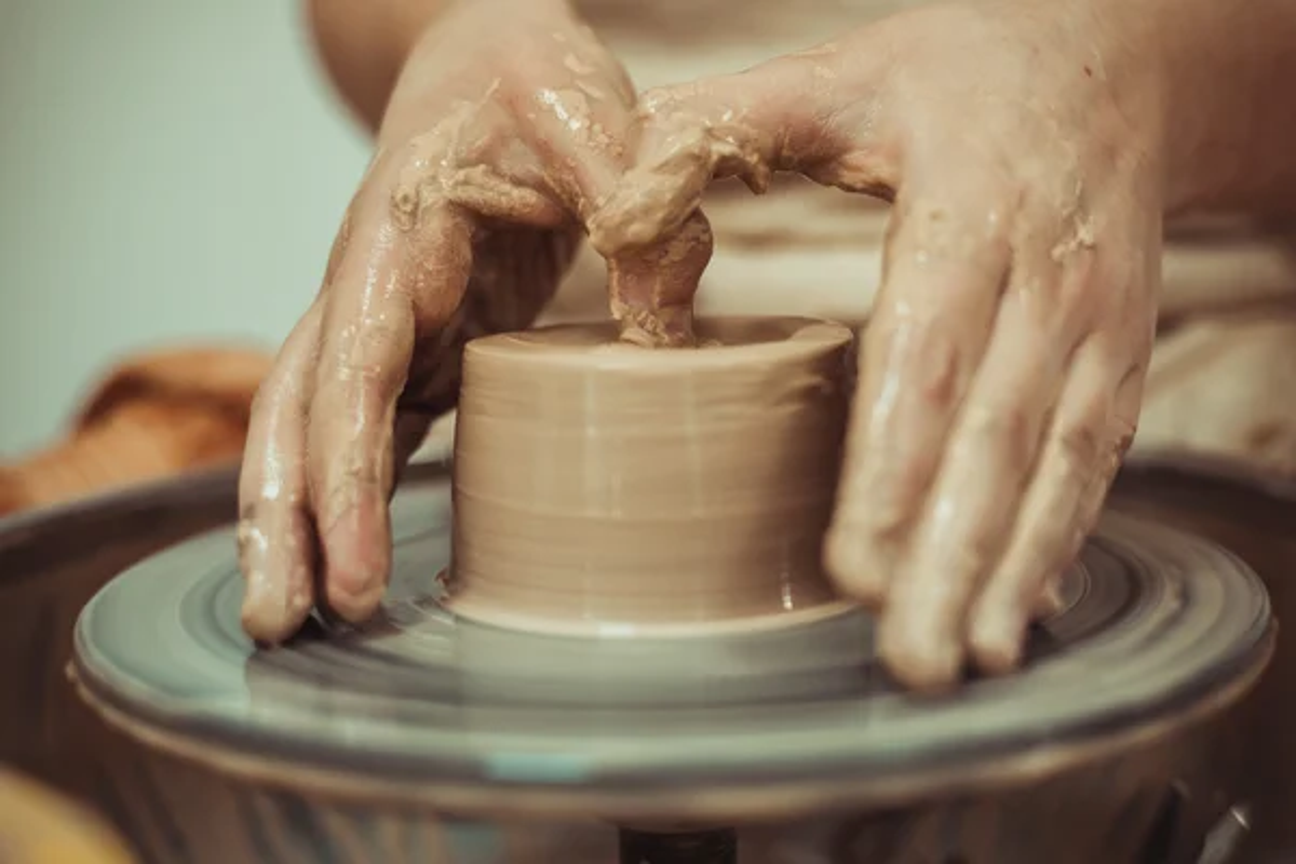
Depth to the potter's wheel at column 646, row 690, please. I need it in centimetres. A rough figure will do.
53 centimetres
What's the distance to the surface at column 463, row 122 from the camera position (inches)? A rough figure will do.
25 inches
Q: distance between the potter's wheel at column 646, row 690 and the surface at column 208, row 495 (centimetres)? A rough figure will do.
30 centimetres
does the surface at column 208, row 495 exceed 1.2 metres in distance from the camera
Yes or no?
no
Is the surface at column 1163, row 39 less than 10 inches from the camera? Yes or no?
no
